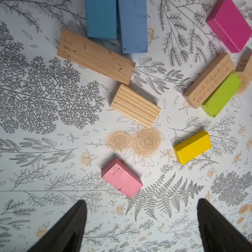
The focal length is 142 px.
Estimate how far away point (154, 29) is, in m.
0.165
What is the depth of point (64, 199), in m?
0.204
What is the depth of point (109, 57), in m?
0.148
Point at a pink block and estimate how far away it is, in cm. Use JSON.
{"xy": [122, 178], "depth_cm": 20.1}
